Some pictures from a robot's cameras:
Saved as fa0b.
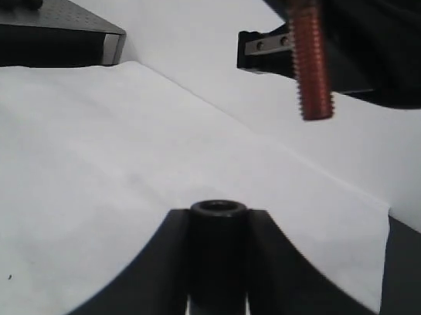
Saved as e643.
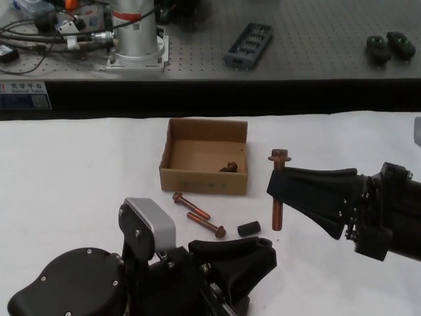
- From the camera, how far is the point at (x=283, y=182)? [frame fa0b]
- From where the picture was taken, the point at (x=283, y=182) is about 0.597 meters away.
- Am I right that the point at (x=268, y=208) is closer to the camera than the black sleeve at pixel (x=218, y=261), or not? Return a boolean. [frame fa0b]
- false
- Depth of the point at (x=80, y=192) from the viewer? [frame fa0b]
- Measured from the camera, the point at (x=80, y=192) is 0.397 meters away.
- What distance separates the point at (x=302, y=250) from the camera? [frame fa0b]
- The depth of the point at (x=302, y=250) is 0.455 meters.
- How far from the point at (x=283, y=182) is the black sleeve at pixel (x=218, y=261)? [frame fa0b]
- The distance of the black sleeve at pixel (x=218, y=261) from the point at (x=283, y=182) is about 0.502 meters.
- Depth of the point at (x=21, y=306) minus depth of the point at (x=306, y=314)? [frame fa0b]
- Subtracting the depth of the point at (x=306, y=314) from that of the point at (x=21, y=306) gives 0.205 meters.
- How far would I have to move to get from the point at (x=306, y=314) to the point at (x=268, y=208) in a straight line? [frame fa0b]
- Between the point at (x=306, y=314) and the point at (x=268, y=208), the distance is 0.450 meters.
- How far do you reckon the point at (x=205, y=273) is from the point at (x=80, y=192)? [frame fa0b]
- The real-world distance between the point at (x=205, y=273) and the point at (x=80, y=192) is approximately 0.318 meters.
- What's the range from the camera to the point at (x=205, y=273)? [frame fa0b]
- From the lens, the point at (x=205, y=273) is about 0.108 meters away.
